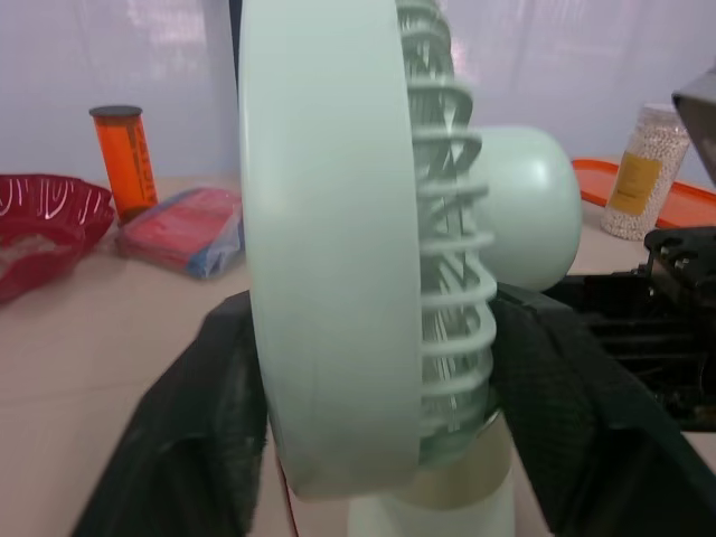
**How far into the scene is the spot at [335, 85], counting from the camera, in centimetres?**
6.5 cm

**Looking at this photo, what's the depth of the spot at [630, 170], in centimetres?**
47.8 cm

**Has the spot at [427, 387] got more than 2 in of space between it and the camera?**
yes

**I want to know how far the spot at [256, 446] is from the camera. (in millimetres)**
71 mm

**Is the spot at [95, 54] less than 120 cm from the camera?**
yes

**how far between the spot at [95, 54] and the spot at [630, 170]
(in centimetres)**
70.5 cm

